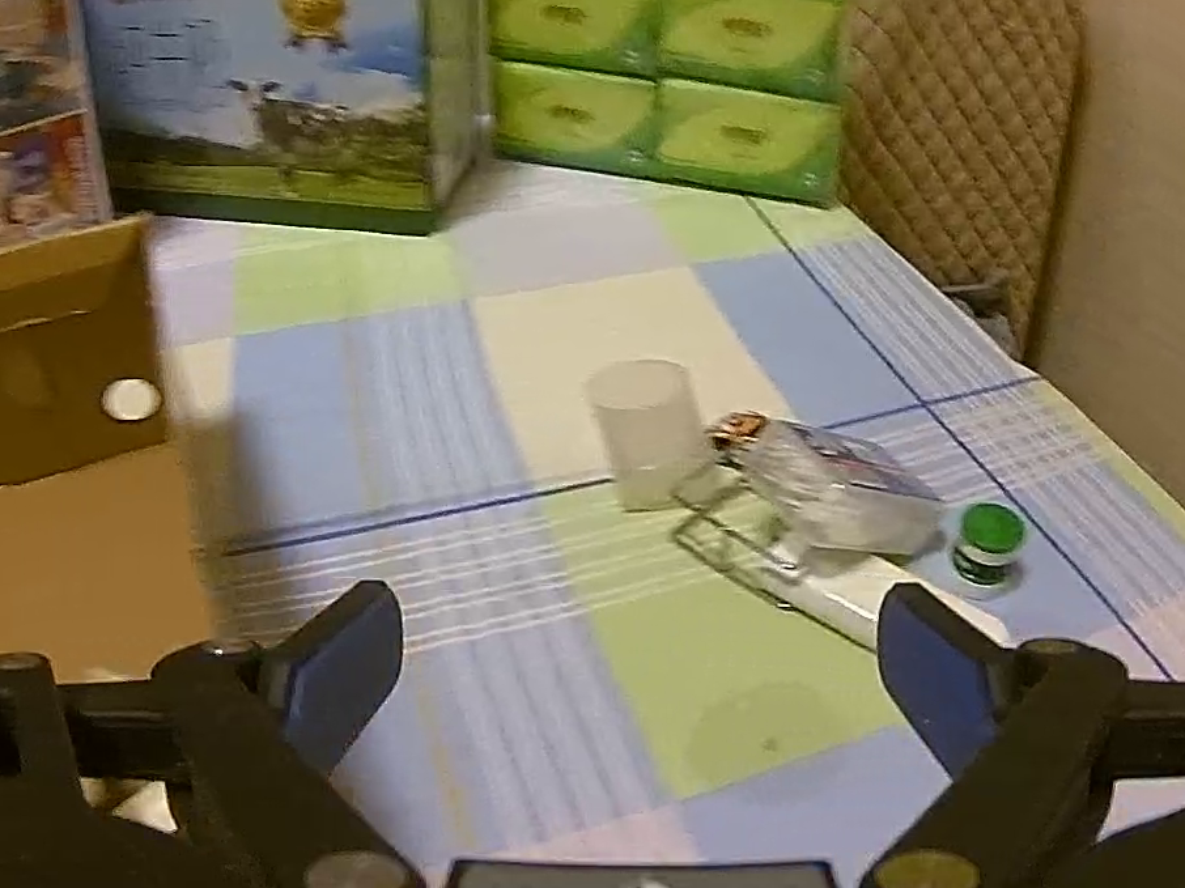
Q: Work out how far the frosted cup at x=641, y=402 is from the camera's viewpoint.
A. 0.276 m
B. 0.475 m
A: B
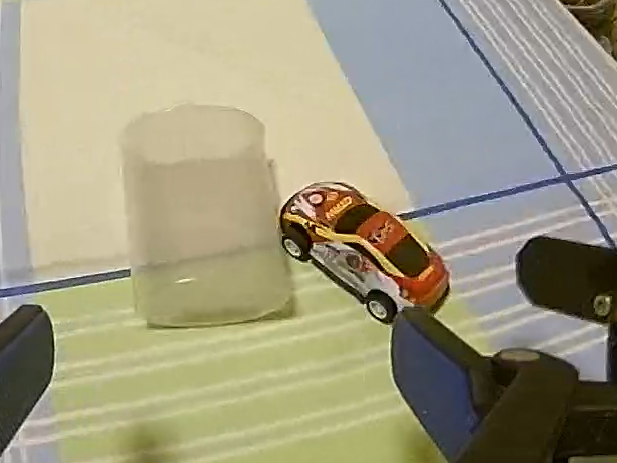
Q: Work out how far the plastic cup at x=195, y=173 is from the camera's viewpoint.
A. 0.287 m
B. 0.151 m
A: A
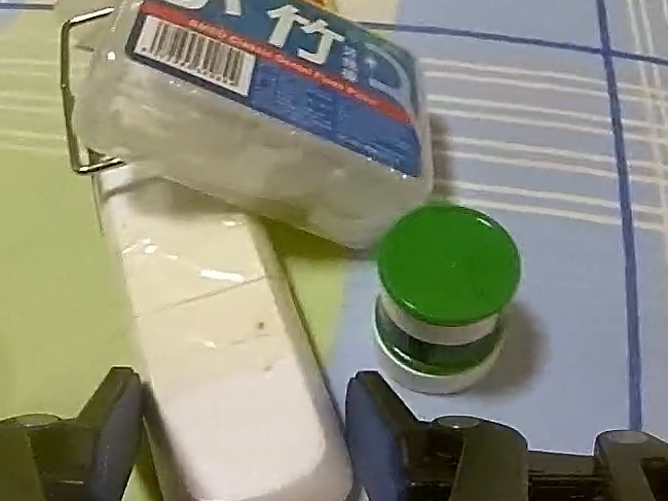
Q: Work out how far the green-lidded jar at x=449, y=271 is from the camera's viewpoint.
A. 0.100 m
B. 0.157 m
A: B
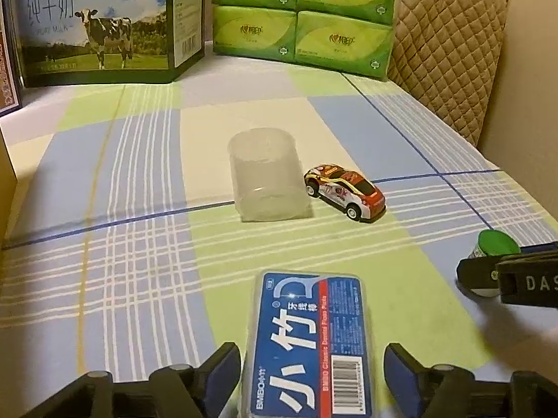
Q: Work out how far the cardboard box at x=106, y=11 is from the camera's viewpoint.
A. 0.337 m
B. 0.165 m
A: A
